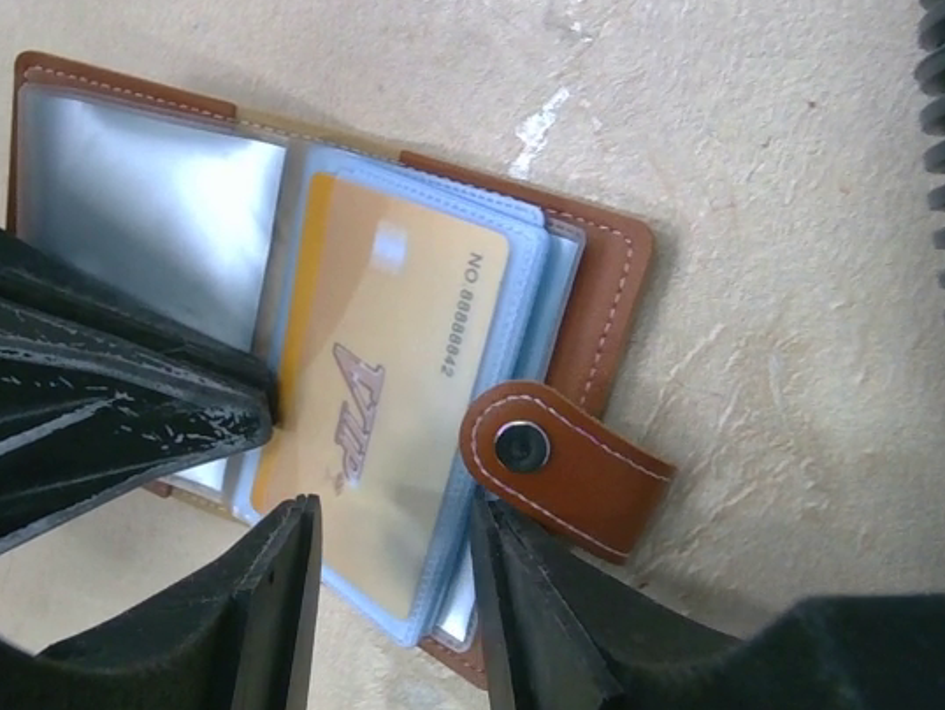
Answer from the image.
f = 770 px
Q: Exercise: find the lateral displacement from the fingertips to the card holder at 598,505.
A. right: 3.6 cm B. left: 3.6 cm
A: A
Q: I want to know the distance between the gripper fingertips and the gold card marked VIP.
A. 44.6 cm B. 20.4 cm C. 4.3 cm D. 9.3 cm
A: C
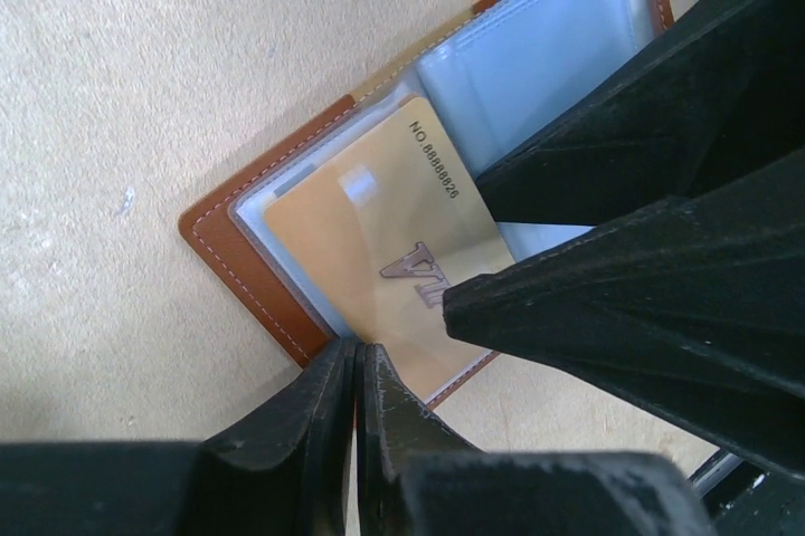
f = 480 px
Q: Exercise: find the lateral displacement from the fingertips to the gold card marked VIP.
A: right: 0.8 cm
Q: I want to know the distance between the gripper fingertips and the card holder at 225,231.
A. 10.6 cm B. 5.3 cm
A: B
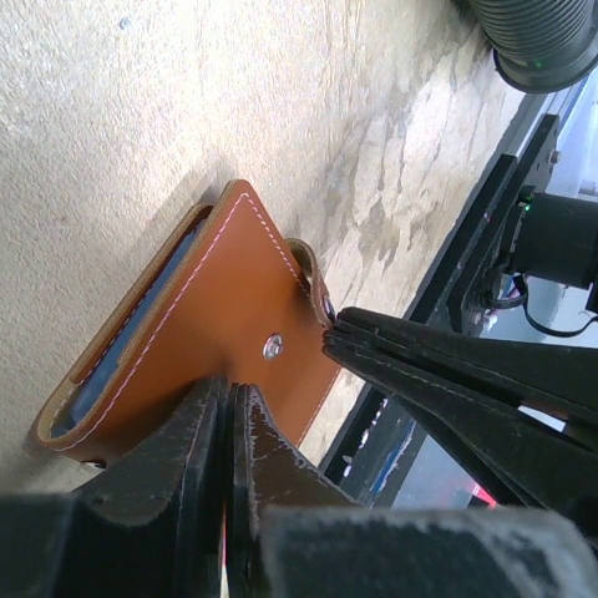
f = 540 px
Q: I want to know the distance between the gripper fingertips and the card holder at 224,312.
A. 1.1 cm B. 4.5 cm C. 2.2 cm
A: C
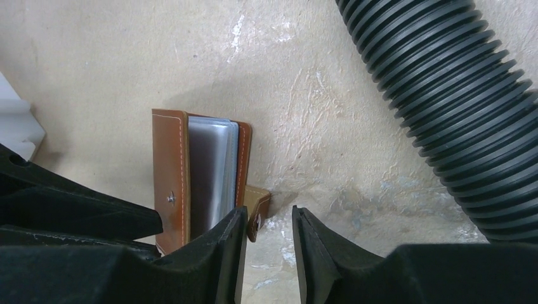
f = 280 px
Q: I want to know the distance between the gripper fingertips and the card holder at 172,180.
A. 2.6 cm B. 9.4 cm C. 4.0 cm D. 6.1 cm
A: D
